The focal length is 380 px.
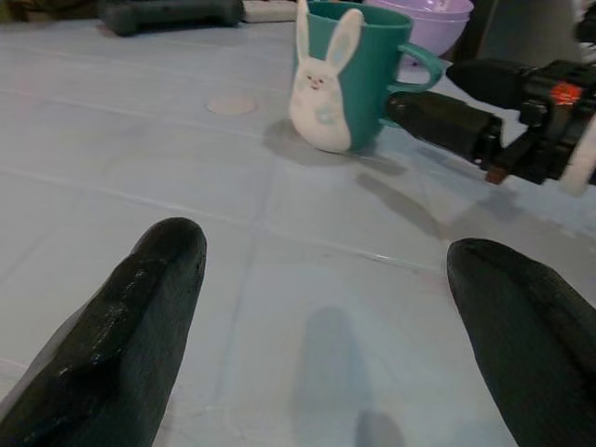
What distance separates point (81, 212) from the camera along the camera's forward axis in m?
0.210

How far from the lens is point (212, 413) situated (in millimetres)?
132

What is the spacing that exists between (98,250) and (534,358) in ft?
0.621

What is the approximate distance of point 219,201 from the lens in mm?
228

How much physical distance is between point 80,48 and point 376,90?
378 millimetres

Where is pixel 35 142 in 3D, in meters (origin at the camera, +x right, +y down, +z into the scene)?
(-0.189, -0.058, 0.266)

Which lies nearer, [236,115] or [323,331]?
[323,331]

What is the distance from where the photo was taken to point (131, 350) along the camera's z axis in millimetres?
58

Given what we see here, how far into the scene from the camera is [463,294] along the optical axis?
3.66 inches

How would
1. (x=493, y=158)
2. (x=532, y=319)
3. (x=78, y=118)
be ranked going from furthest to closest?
(x=78, y=118) > (x=493, y=158) > (x=532, y=319)

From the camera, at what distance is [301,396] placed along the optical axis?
0.458ft

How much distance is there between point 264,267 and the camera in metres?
0.188

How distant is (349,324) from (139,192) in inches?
5.91

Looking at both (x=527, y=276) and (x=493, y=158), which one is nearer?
(x=527, y=276)

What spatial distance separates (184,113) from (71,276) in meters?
0.188

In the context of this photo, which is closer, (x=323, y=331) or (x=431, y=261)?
(x=323, y=331)

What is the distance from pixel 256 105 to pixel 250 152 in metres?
0.087

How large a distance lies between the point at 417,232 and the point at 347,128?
0.294 feet

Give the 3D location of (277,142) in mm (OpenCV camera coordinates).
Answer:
(-18, -62, 291)

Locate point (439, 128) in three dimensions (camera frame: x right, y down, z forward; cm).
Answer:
(7.7, -5.3, 20.9)

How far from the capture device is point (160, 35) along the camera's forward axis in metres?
0.496

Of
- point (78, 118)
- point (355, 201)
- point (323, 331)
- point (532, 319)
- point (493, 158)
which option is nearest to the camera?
point (532, 319)

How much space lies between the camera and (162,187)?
0.769 feet
